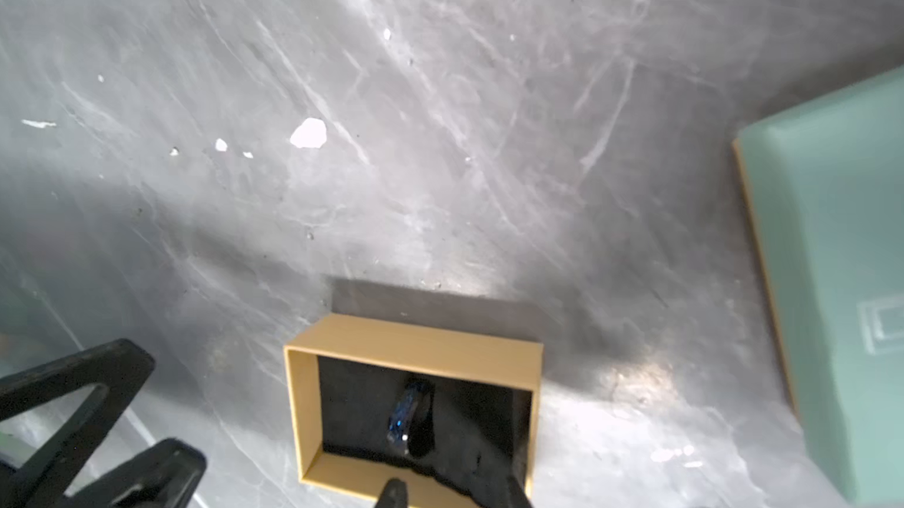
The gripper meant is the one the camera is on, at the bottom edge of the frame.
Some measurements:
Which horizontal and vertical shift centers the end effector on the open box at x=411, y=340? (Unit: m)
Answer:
Left 0.010 metres, up 0.014 metres.
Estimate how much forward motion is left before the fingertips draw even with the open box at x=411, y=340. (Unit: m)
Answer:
0.043 metres.
